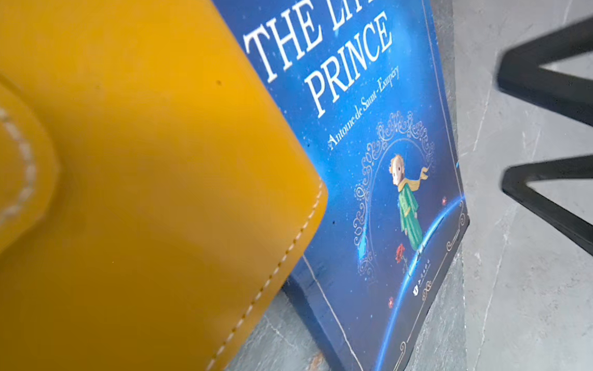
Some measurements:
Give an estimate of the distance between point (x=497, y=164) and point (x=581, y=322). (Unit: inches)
6.7
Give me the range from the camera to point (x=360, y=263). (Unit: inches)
5.7
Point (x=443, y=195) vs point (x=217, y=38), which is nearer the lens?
point (x=217, y=38)
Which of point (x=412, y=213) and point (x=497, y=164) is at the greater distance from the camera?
point (x=497, y=164)
